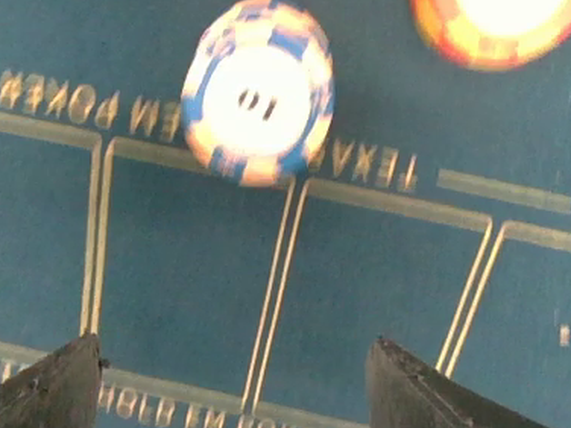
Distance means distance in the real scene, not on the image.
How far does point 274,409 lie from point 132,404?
5.4 centimetres

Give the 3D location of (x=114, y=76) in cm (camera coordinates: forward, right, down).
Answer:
(18.1, -5.2, -4.1)

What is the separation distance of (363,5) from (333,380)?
123 millimetres

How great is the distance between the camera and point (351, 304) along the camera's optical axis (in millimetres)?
202

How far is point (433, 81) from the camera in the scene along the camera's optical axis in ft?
0.583

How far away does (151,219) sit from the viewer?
0.640 ft

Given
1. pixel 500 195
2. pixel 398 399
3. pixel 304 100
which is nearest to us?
pixel 398 399

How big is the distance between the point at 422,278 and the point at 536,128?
0.056 m

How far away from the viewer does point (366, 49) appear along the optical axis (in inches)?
6.92

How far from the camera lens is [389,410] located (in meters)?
0.124

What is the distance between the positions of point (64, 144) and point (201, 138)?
0.052 meters

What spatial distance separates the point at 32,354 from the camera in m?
0.215

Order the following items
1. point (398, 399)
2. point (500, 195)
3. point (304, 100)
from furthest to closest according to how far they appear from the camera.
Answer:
point (500, 195) → point (304, 100) → point (398, 399)

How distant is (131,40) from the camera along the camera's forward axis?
0.177 meters

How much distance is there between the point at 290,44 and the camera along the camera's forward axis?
0.512 ft

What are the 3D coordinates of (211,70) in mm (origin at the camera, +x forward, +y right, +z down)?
(160, -20, -37)

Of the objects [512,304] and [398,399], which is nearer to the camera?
[398,399]

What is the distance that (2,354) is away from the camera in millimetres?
215

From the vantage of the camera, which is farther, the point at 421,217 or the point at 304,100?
the point at 421,217

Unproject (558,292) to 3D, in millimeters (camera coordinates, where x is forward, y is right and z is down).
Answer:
(197, 87, 25)

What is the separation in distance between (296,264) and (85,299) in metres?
0.076

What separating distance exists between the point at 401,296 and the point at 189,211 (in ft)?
0.248

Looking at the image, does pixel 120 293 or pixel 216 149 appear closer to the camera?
pixel 216 149
